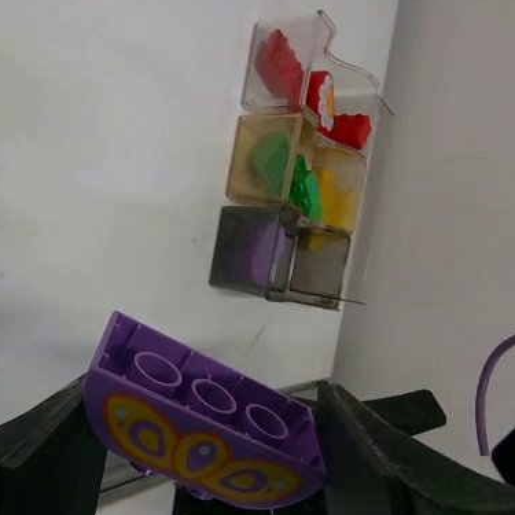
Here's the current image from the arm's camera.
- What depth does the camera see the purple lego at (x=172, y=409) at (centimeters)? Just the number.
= 12.0
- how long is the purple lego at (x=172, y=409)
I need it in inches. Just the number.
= 2.4
